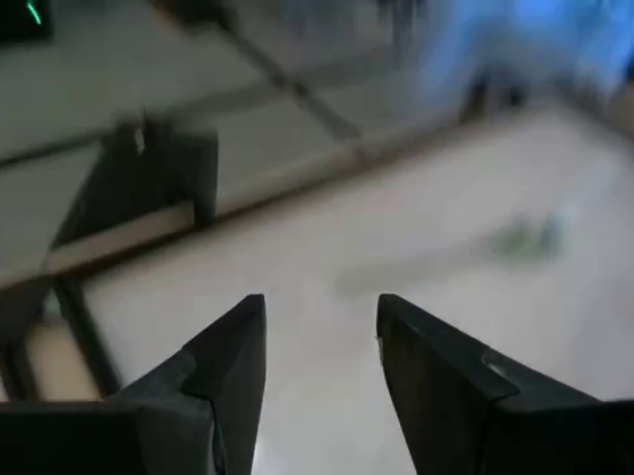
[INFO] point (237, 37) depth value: 2.49 m
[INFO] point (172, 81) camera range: 2.08 m
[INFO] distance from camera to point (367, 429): 0.36 m
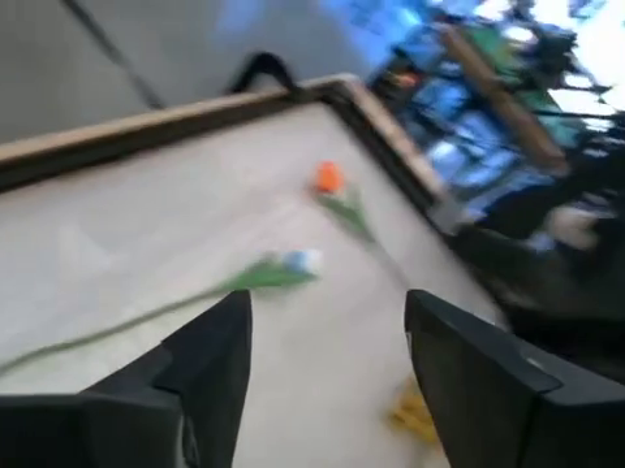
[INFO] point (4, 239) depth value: 0.32 m
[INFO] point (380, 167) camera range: 0.77 m
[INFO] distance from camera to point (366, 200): 0.68 m
